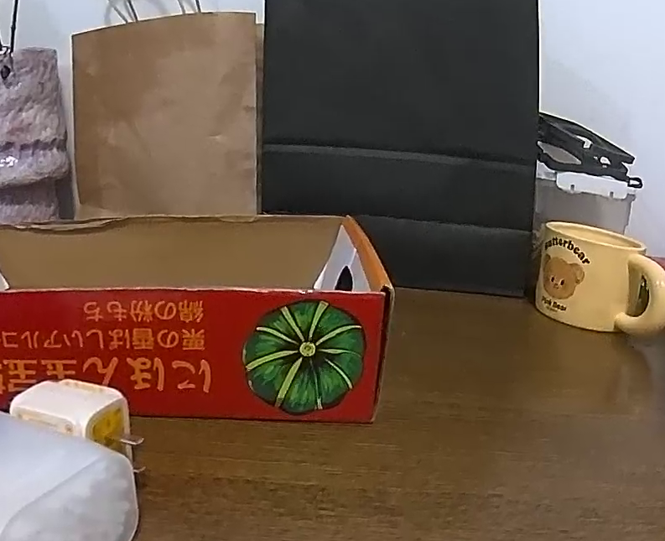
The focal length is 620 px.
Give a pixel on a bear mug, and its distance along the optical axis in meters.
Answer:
(592, 276), 0.493 meters

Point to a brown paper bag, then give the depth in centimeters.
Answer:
(164, 112), 60.2 centimeters

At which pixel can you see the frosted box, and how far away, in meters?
(8, 507), 0.162 meters

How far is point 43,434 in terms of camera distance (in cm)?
20.1

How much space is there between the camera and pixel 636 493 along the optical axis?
263mm

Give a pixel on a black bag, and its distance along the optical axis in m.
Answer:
(400, 121), 0.556 m

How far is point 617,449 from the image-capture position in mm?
302

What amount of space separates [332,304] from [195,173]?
36.0 cm

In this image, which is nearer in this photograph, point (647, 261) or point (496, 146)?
point (647, 261)

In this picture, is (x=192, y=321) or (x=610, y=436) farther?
(x=610, y=436)

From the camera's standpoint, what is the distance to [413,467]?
27.4 centimetres

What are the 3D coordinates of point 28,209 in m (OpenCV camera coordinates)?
(-0.310, -0.076, 0.596)

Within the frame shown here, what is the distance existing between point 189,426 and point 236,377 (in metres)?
0.03

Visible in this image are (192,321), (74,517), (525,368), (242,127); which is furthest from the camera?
(242,127)

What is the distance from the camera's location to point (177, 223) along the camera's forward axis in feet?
1.64

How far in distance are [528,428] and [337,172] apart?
31.7cm

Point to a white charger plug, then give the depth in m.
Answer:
(76,416), 0.221 m

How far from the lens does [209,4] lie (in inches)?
25.11

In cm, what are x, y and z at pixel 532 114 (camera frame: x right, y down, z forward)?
(18.6, -15.0, 54.6)

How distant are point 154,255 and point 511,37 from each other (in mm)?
376

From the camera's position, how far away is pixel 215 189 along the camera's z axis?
1.990ft

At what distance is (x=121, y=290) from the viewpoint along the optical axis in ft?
0.92
